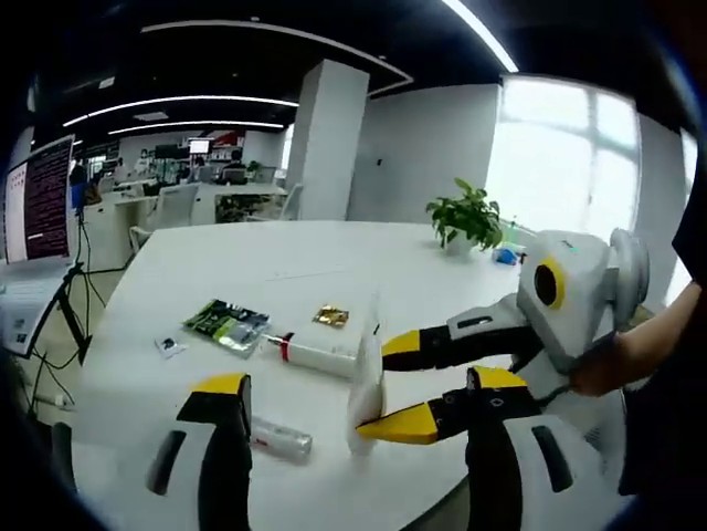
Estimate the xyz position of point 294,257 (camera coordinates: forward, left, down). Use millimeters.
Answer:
(741, 207, -26)

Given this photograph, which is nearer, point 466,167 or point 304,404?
point 304,404

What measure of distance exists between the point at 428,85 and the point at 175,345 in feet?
12.682

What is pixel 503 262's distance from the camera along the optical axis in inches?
44.30

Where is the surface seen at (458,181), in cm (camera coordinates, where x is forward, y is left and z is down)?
(105.4, -50.7, -41.9)

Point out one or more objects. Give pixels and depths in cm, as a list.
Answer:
- small dark sachet [168, 346]: 28.4 cm
- small silver bottle [281, 444]: 18.8 cm
- table [276, 266]: 65.8 cm
- gold sachet [330, 316]: 47.3 cm
- potted plant [468, 216]: 94.7 cm
- green packet [225, 323]: 37.7 cm

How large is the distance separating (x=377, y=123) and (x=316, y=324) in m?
4.063

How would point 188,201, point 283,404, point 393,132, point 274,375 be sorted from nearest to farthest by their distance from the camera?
point 283,404 < point 274,375 < point 188,201 < point 393,132

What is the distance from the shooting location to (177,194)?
127.9 centimetres

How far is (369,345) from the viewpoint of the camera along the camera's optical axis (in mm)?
116

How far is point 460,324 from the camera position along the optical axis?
158 millimetres

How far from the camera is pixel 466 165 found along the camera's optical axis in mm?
2397

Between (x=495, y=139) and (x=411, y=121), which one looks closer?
(x=495, y=139)

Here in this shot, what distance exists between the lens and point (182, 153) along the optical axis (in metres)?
3.901

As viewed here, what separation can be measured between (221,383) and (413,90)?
4032mm

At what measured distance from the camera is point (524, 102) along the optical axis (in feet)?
5.312

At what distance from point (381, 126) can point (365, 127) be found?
0.481 meters

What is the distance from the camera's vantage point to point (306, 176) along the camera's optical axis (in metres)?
2.824
